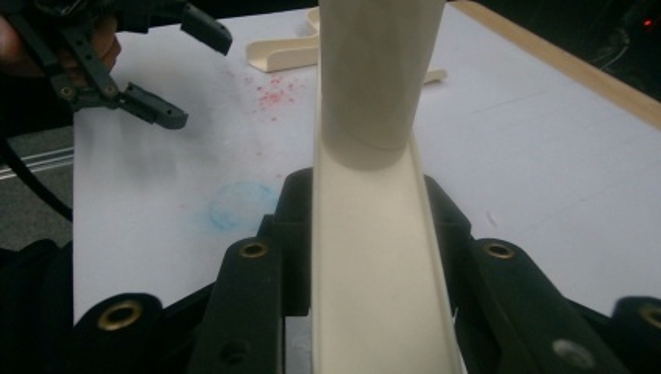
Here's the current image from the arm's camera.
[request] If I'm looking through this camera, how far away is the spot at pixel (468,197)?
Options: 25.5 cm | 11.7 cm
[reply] 25.5 cm
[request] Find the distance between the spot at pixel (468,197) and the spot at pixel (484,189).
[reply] 1.7 cm
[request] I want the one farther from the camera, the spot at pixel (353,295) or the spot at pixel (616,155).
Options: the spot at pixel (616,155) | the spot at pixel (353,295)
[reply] the spot at pixel (616,155)
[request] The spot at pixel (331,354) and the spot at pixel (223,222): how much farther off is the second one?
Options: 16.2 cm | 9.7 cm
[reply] 16.2 cm
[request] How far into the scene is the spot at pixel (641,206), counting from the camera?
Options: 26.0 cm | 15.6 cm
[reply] 26.0 cm
